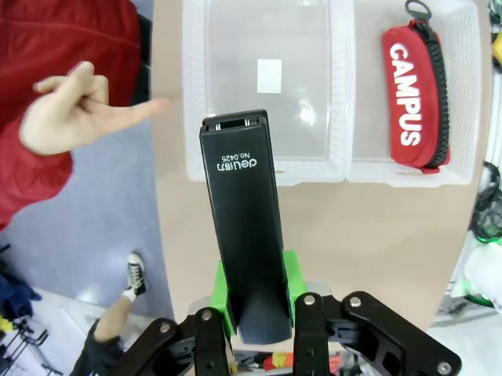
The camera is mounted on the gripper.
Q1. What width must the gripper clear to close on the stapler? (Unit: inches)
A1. 1.1

